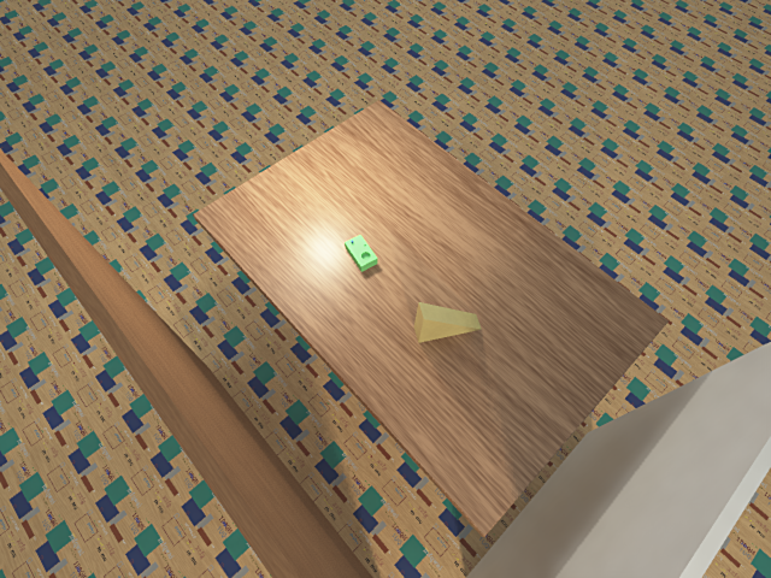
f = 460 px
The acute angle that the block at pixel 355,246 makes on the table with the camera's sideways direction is 58°.
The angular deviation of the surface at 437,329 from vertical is 0°.
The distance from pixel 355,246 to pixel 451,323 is 32.8 centimetres.
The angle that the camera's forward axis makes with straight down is 28°.
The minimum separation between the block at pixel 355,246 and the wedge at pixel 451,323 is 19.8 centimetres.
